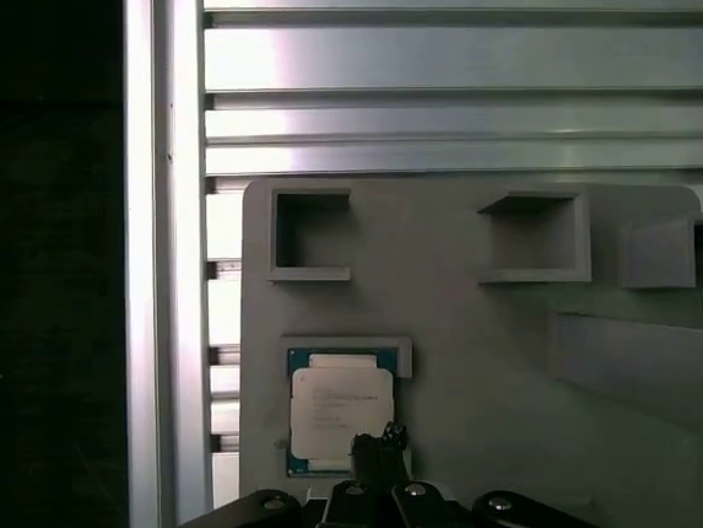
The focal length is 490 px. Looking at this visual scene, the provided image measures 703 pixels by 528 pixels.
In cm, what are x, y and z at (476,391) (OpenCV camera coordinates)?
(5.7, 5.8, 22.3)

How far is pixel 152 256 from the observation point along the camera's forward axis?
22.4cm

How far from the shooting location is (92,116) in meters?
1.053

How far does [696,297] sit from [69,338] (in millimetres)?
1125

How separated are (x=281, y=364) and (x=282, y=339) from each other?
0.41 inches

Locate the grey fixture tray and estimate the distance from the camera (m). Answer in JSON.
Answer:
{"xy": [482, 371], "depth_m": 0.224}

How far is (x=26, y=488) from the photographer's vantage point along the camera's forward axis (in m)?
1.019

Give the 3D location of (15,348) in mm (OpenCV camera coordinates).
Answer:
(-726, 182, 1029)

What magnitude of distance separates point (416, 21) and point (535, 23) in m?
0.060

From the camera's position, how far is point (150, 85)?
0.227 meters

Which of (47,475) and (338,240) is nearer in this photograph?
(338,240)

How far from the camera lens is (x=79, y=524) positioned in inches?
40.28

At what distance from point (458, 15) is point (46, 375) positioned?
112.3 centimetres

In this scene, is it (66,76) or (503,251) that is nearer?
(503,251)

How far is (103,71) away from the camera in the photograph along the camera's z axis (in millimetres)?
1050

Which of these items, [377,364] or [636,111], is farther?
[636,111]

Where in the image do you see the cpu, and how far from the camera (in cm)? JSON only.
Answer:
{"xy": [341, 410], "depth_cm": 20.4}

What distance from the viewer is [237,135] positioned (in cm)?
23.0

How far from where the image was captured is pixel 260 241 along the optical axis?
0.731 ft
